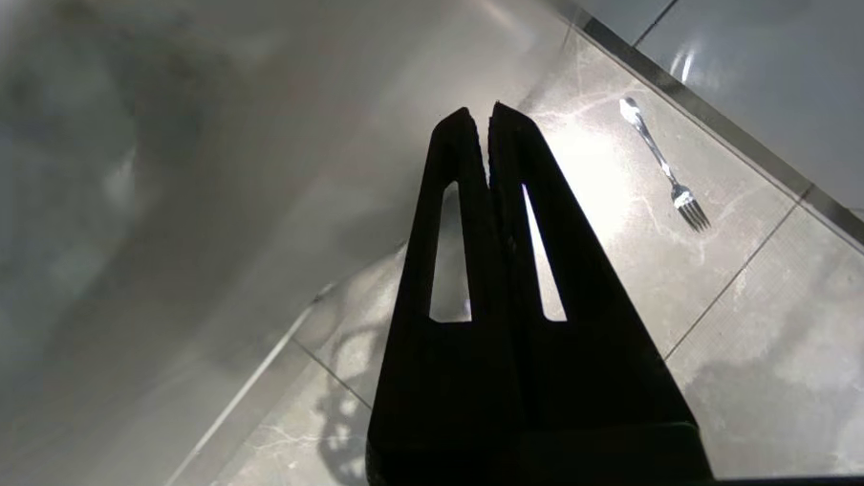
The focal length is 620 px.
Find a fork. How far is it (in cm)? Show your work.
Pixel: (680, 193)
Edge pixels: (621, 98), (701, 230)
Apparent size = sqrt((701 - 621)^2 + (230 - 98)^2) = 154 px
Real size ≈ 22.0 cm
Depth = focal length * real size / apparent size = 620 * 22.0 / 154 = 88.6 cm
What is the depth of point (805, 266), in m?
0.855
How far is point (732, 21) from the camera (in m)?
0.536
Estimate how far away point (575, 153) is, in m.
0.900
